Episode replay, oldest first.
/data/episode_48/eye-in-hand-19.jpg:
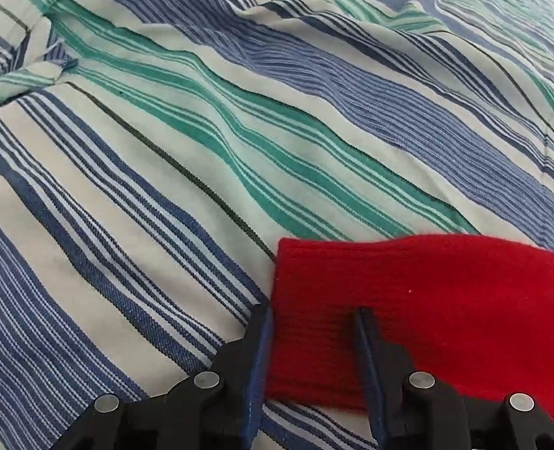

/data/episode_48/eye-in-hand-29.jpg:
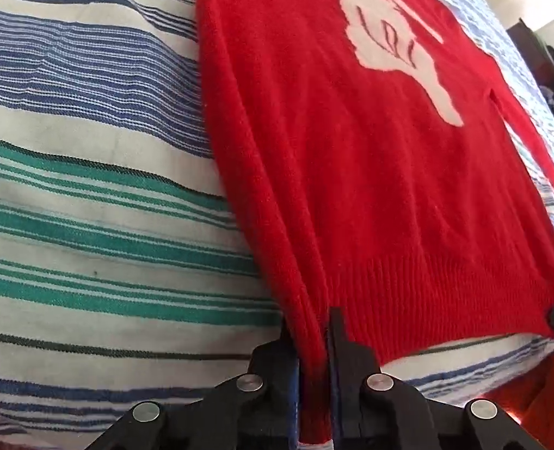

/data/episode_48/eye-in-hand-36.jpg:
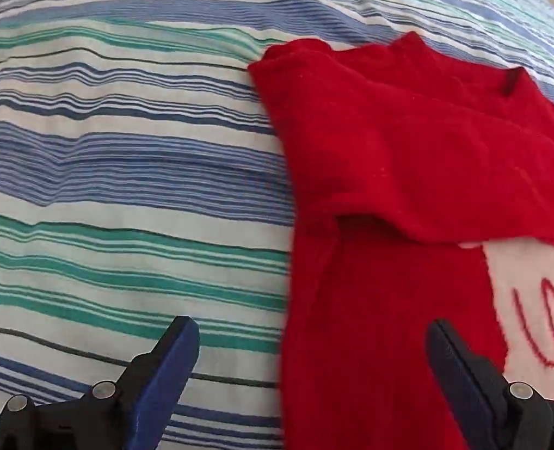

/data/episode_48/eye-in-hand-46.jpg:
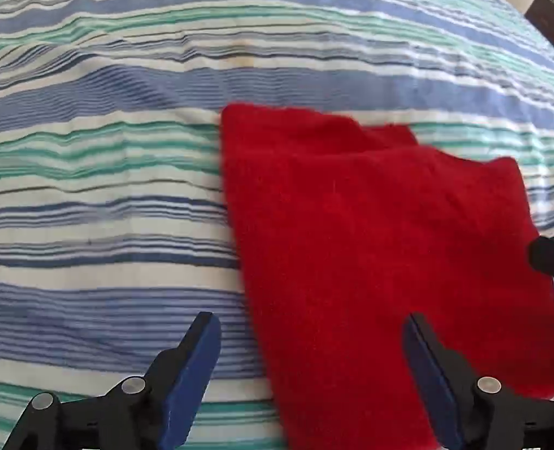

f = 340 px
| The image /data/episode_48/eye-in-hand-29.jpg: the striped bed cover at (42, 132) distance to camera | 9.3 centimetres. |
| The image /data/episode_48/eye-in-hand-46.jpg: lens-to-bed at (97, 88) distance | 23.9 centimetres. |
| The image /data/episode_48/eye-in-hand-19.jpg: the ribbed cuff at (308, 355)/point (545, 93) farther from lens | Point (545, 93). |
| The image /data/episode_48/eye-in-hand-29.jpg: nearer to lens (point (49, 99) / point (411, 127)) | Point (49, 99). |
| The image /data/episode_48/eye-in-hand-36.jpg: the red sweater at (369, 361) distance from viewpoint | 12.8 centimetres. |
